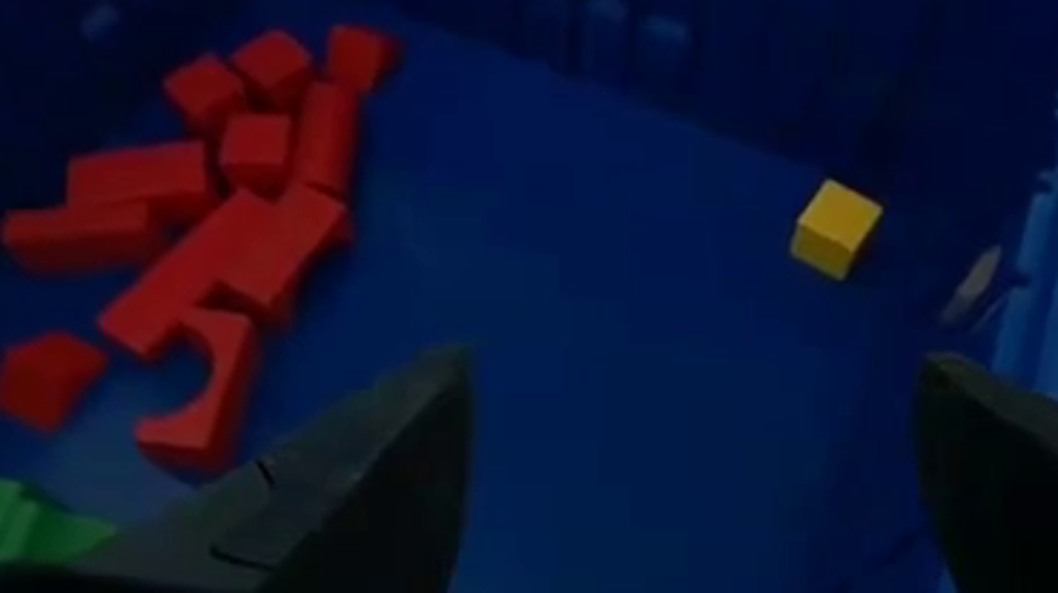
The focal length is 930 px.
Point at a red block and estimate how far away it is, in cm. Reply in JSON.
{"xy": [53, 368], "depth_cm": 38.5}
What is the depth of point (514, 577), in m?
0.366
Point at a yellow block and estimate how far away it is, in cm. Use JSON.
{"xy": [841, 216], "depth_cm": 43.2}
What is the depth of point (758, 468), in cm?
39.1
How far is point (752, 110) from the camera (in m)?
0.461
